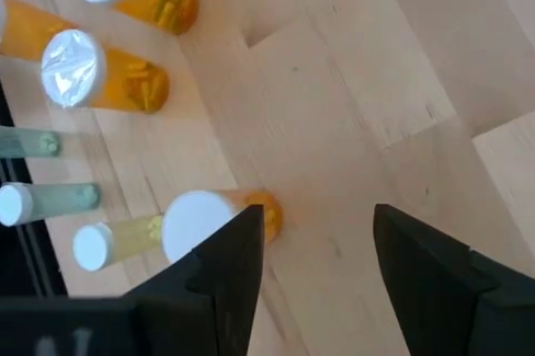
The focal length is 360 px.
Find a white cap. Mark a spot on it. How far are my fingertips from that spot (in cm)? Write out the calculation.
Where the fingertips would meet: pixel (327, 220), depth ≈ 10.9 cm
White cap: pixel (72, 65), depth ≈ 20.0 cm
Ahead = object depth - fingertip depth = 20.0 - 10.9 = 9.1 cm
Right of the fingertips ≈ -13.5 cm
Down from the fingertips ≈ -7.3 cm
Straight-line distance = sqrt(ahead^2 + right^2 + down^2) = sqrt(9.1^2 + (-13.5)^2 + (-7.3)^2) = 17.8 cm
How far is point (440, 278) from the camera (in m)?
0.070
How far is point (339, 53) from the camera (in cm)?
21.7
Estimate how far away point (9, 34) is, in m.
0.235
